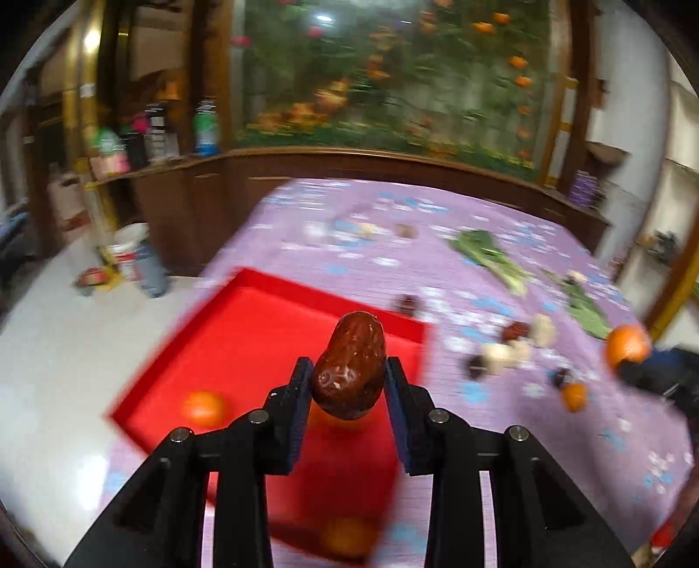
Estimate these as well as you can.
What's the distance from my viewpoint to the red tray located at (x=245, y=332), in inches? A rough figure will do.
11
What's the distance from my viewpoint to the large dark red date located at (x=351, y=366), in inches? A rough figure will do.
4
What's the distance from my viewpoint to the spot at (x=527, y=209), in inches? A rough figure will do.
50
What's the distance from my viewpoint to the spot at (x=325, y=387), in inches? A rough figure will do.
4
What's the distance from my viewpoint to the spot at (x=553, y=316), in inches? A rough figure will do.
13
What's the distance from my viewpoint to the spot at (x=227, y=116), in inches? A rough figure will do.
42
